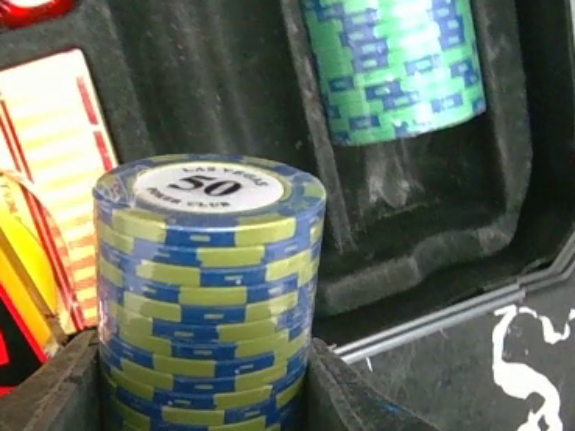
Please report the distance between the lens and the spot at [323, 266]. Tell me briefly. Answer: Close to 7.2 inches.
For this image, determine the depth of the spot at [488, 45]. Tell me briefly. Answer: About 7.0 inches.
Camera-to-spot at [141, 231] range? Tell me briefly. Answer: The spot at [141, 231] sits about 3.9 inches away.
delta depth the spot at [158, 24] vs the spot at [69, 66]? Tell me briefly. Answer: Looks like 1.1 inches.
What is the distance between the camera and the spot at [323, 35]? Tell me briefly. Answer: I'd say 6.6 inches.
